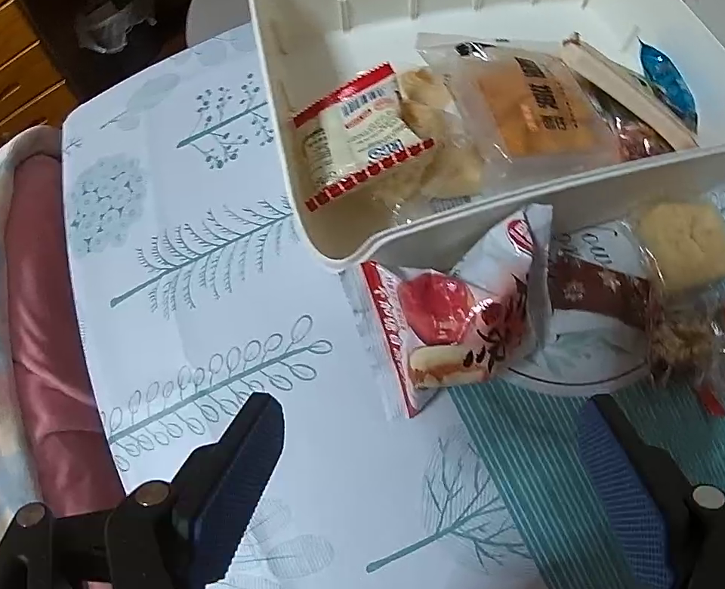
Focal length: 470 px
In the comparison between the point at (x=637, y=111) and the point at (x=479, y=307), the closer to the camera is the point at (x=479, y=307).
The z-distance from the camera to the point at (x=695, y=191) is 25.8 cm.
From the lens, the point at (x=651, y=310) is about 23.1 cm away.
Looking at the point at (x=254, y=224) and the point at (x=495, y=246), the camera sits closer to the point at (x=495, y=246).
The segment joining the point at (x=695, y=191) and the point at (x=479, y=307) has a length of 20.8 cm.
